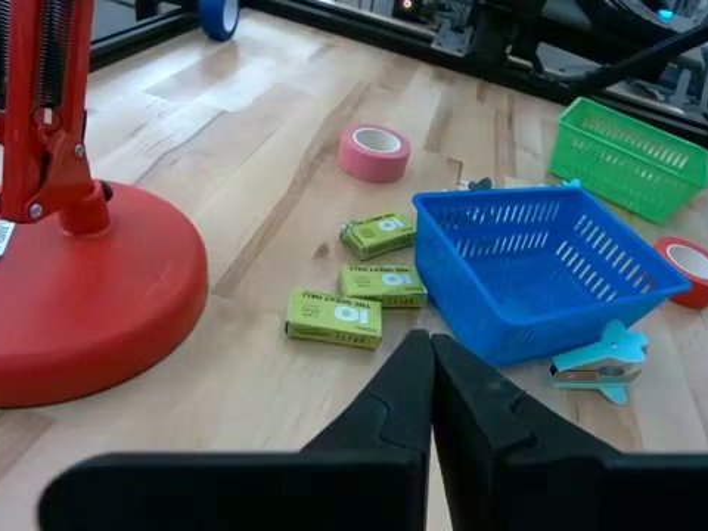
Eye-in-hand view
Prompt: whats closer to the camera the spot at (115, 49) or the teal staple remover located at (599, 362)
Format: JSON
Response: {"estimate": "teal staple remover located at (599, 362)"}

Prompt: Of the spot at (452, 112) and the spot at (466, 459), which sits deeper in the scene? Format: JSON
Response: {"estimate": "spot at (452, 112)"}

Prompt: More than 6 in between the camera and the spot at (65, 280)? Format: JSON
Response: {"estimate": true}

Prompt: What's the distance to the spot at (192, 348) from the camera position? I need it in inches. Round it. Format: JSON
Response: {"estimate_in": 11}

